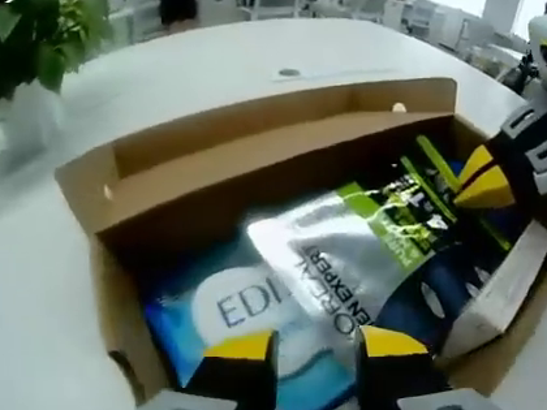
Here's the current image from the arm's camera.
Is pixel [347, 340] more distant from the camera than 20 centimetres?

No

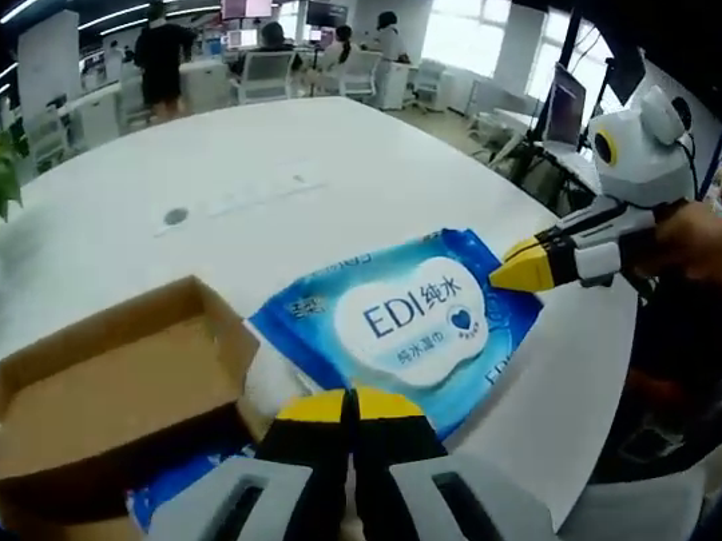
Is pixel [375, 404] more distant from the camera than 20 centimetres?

No

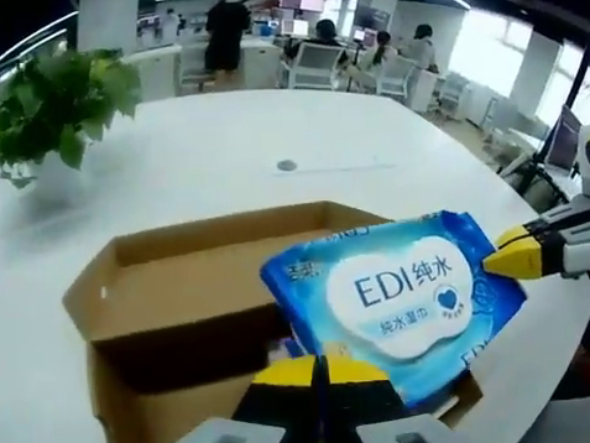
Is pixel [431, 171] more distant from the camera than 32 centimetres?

Yes

